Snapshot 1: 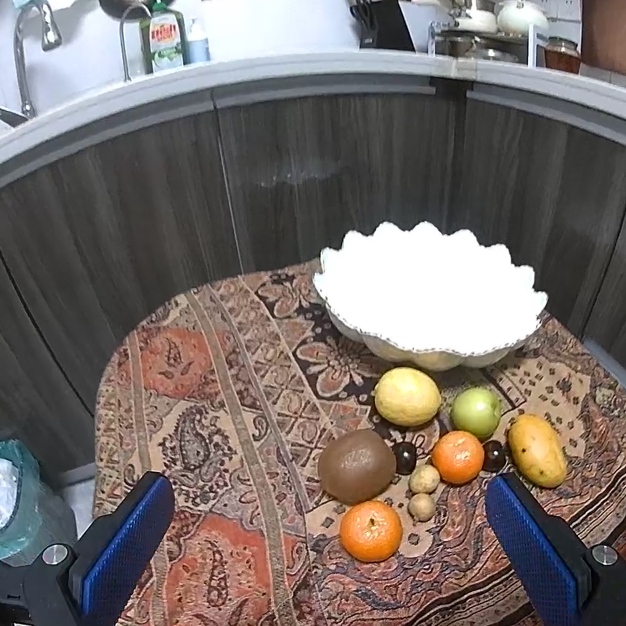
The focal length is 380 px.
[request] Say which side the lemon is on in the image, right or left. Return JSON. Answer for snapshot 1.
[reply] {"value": "right"}
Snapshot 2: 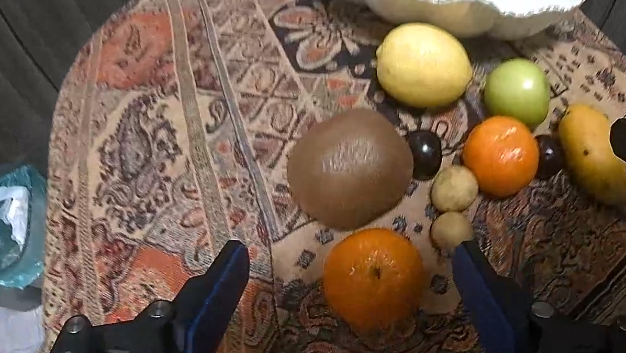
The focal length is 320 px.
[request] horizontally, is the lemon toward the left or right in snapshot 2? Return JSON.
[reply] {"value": "right"}
